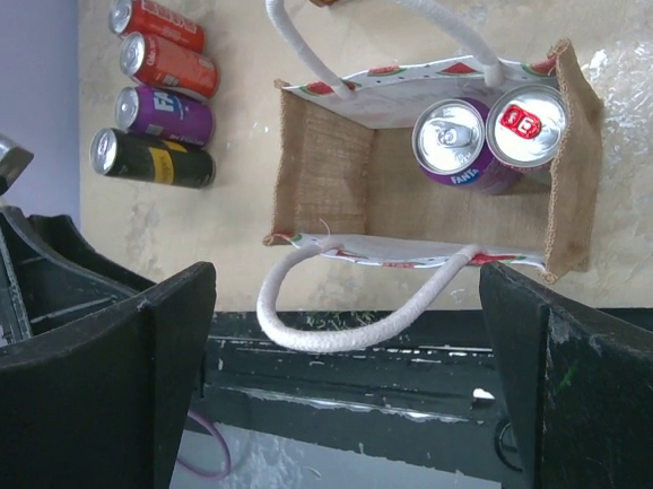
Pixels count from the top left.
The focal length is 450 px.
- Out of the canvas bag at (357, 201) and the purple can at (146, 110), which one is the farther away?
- Measured from the camera, the farther of the canvas bag at (357, 201) and the purple can at (146, 110) is the purple can.
